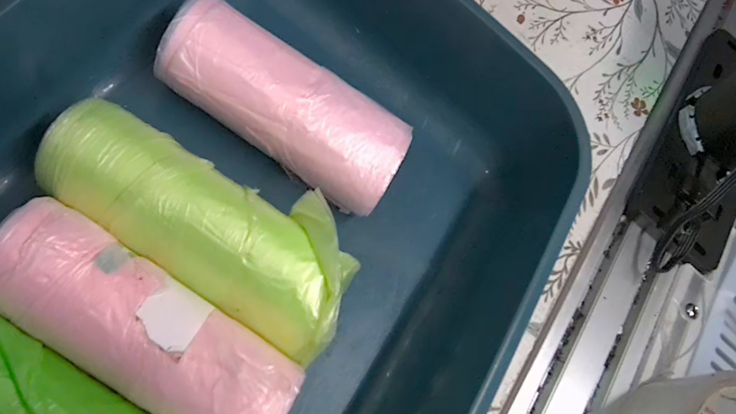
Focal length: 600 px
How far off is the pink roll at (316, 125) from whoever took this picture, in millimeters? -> approx. 295 mm
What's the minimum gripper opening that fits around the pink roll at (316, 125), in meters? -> approx. 0.050 m
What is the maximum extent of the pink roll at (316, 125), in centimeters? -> approx. 13.0 cm
